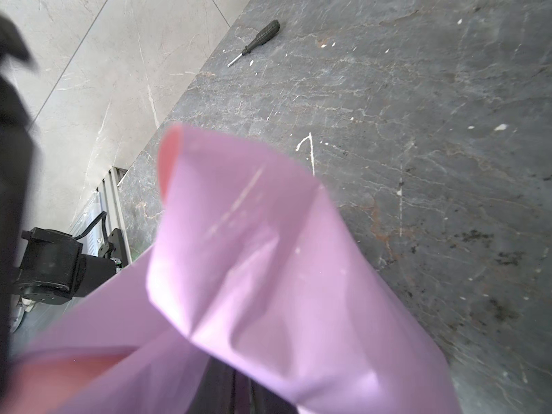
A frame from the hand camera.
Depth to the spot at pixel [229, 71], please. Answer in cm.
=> Close to 42.1 cm.
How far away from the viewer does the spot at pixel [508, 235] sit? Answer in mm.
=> Roughly 180 mm from the viewpoint.
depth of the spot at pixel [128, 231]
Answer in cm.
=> I'd say 41.5 cm.
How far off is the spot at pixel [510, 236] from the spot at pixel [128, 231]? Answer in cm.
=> About 50.0 cm apart.
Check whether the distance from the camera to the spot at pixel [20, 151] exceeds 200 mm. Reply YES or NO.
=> NO
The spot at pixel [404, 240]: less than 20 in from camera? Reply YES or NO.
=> YES
